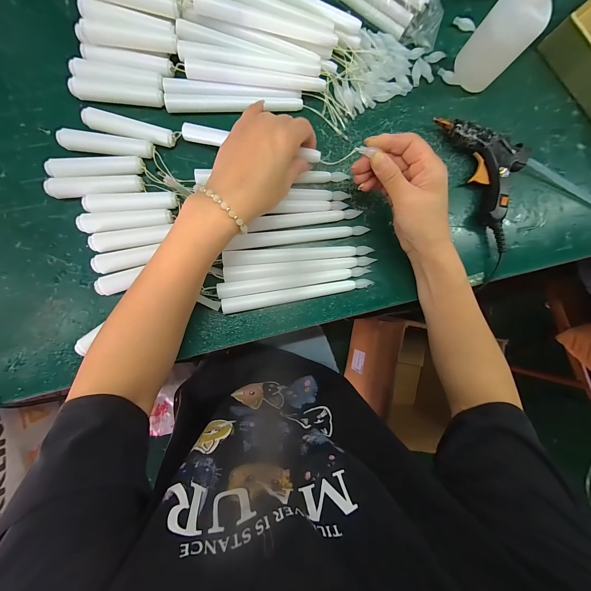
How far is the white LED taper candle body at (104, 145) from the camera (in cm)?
26.9
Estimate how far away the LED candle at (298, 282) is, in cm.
29.2
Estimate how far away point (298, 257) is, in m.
0.288
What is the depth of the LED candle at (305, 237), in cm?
29.7
